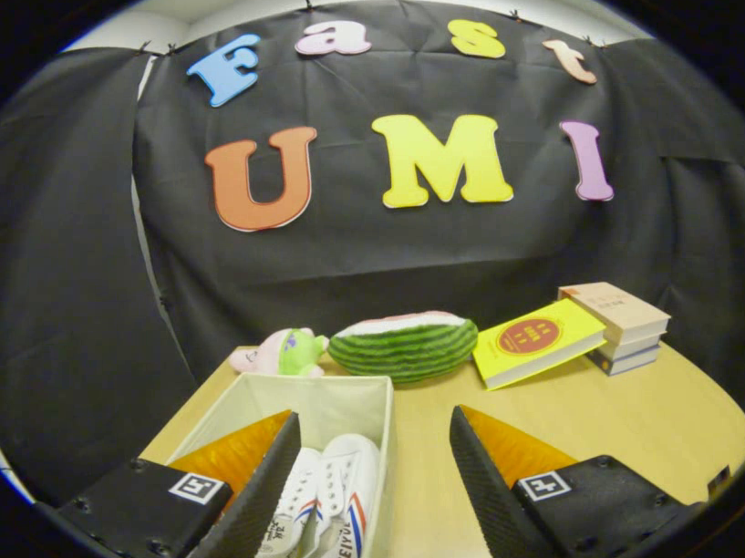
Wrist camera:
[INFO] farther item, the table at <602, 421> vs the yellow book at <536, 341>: the yellow book
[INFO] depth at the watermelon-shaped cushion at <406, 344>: 51 cm
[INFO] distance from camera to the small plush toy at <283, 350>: 54 cm
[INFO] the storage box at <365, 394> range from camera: 33 cm
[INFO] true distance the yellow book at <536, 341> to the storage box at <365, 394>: 39 cm
